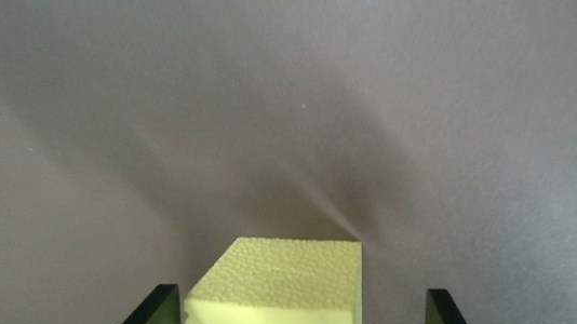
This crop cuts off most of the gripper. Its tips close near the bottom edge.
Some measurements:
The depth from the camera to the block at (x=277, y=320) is 0.14 m.
